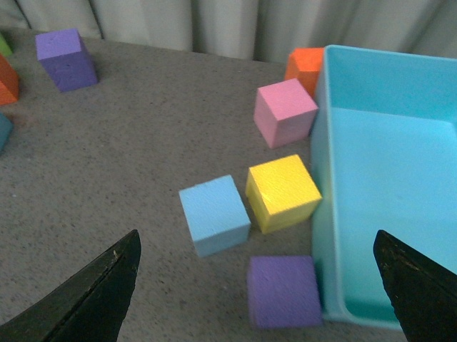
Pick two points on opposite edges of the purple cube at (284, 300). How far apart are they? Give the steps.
Actual size ≈ 5.9 cm
Edge pixels: (282, 256), (286, 327)
Size in the image = sqrt((286 - 282)^2 + (327 - 256)^2) = 71 px
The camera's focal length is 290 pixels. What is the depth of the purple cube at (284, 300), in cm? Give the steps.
Depth = focal length * actual size / size in the image = 290 * 5.9 / 71 = 24.1 cm
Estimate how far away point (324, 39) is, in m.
0.49
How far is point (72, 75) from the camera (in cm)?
43.1
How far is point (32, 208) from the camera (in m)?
0.35
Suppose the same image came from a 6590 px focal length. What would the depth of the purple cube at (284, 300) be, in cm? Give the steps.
Depth = focal length * actual size / size in the image = 6590 * 5.9 / 71 = 547.6 cm
